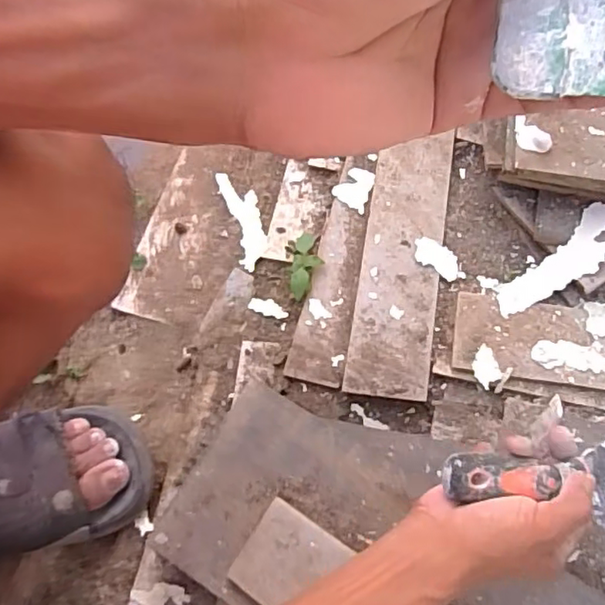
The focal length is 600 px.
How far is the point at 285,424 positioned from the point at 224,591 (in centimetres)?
12.8

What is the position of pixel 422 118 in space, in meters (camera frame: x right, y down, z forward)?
(0.038, -0.058, 0.178)

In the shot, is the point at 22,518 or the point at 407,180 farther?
the point at 407,180

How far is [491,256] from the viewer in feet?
1.833

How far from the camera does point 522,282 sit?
539 mm

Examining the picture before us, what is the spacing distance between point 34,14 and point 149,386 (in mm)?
464

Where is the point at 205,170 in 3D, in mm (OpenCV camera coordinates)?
(-99, -144, 648)

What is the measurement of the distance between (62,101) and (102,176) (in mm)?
95

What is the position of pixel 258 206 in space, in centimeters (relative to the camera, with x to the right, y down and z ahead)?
(-4.2, -10.3, 62.1)

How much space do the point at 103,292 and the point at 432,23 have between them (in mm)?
201

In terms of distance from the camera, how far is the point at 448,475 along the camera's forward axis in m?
0.379

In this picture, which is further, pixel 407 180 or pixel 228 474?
pixel 407 180

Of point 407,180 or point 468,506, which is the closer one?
point 468,506

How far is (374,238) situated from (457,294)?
0.313ft

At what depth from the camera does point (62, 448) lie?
540 mm

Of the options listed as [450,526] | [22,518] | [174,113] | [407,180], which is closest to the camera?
[174,113]

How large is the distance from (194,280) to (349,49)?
481 millimetres

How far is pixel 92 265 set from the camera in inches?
10.51

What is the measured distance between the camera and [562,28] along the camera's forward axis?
14.7cm

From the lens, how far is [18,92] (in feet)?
0.578

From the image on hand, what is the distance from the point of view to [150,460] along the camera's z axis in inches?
21.48

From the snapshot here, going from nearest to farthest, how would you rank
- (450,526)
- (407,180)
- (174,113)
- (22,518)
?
(174,113) → (450,526) → (22,518) → (407,180)

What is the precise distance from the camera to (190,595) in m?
0.529
